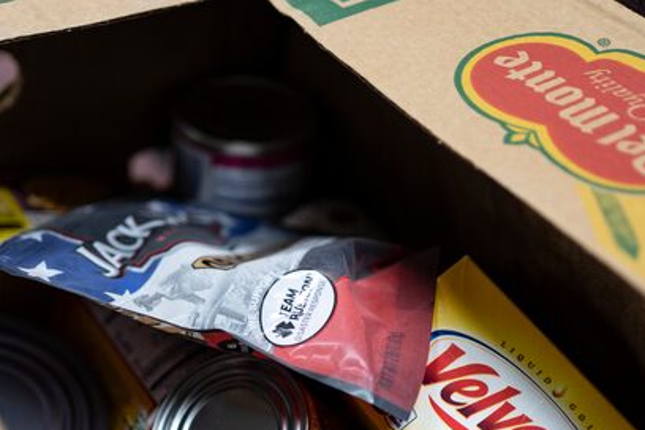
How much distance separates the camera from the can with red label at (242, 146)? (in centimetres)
75.6cm.
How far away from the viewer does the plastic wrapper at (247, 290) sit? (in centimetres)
65.7cm.
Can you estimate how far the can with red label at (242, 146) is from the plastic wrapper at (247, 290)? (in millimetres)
121mm.
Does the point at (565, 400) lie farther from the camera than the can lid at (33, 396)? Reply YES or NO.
NO.
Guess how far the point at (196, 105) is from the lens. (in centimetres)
79.5cm.
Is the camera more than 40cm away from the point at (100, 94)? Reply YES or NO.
YES.
